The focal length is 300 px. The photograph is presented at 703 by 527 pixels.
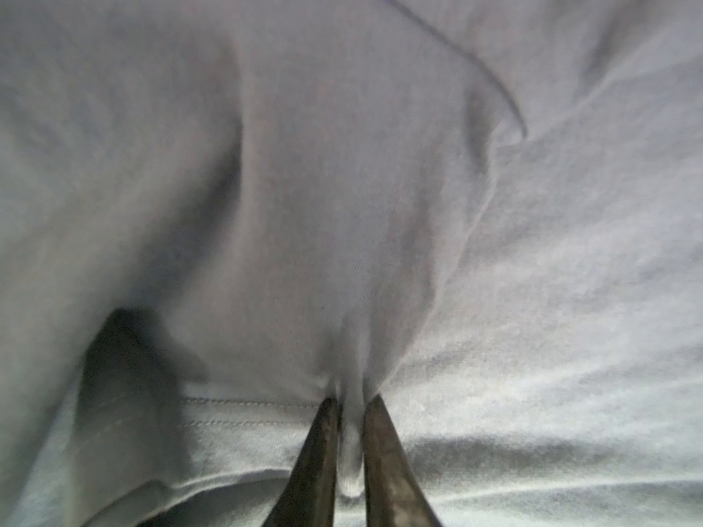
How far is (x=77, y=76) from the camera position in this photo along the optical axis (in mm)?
60

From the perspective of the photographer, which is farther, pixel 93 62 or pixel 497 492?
pixel 497 492

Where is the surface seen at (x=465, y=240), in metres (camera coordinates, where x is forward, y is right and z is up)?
(0.071, 0.028, 0.005)

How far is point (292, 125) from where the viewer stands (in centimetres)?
6.3

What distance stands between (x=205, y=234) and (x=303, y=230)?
25mm

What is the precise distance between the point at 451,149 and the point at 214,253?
0.200 ft

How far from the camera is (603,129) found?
0.198 ft

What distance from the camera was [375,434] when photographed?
79 mm

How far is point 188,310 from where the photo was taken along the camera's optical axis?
0.081 metres

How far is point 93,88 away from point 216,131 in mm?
26

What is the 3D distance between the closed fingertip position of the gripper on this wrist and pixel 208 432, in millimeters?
46

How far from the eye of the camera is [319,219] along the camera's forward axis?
7.1cm

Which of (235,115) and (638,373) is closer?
(235,115)

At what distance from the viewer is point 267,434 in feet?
0.319

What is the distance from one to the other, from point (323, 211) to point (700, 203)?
85 mm

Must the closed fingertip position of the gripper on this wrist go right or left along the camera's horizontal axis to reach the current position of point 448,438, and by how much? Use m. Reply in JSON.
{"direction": "right", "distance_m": 0.033}

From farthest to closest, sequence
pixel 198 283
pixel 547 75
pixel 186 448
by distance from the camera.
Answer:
pixel 186 448
pixel 198 283
pixel 547 75

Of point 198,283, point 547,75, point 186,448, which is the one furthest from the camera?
point 186,448

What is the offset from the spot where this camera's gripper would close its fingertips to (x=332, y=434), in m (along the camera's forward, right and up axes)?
(-0.016, -0.004, 0.004)

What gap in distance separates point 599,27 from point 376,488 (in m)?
0.095

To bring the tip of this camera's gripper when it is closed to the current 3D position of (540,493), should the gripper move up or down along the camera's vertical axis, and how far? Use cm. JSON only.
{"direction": "down", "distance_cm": 3.0}

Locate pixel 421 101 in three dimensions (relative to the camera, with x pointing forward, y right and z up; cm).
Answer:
(6.0, 1.4, 3.1)

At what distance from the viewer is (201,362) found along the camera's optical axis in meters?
0.089

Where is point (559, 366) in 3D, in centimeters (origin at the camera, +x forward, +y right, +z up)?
(8.5, 5.9, -2.7)

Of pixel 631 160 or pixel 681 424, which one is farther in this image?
pixel 681 424

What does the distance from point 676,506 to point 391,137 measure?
0.506 feet

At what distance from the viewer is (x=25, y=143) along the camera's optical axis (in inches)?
2.56
